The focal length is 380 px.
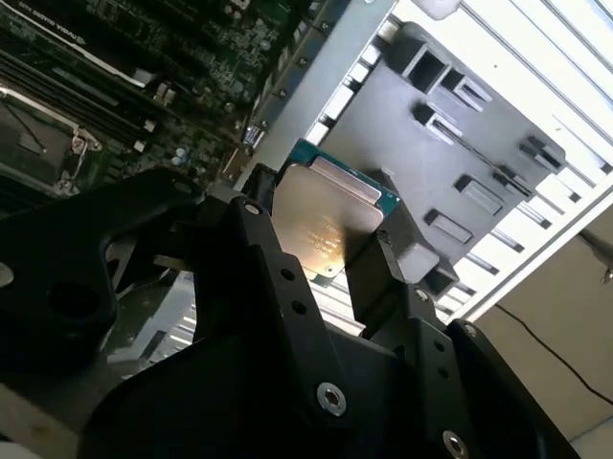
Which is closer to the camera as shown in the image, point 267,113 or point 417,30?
point 267,113

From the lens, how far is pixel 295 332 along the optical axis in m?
0.07

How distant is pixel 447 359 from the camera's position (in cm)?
9.1

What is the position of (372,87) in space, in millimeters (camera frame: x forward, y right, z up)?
(336, 59, 126)

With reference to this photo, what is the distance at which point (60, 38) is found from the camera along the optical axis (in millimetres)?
228

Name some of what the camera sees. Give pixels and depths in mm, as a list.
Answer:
- cpu (326, 215): 138 mm

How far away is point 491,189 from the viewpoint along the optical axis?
395 millimetres

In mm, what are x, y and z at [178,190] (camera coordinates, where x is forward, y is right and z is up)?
(104, -35, 10)

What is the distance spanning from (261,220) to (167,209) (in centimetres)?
2.5

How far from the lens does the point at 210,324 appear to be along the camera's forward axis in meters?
0.09

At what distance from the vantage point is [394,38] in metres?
0.32

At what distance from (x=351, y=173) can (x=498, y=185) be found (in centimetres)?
31.7

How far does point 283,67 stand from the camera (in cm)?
22.2

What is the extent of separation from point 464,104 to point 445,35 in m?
0.06

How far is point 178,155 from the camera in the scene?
333 millimetres

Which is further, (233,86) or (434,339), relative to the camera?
(233,86)

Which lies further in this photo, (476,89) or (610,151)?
(610,151)

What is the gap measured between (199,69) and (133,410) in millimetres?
300
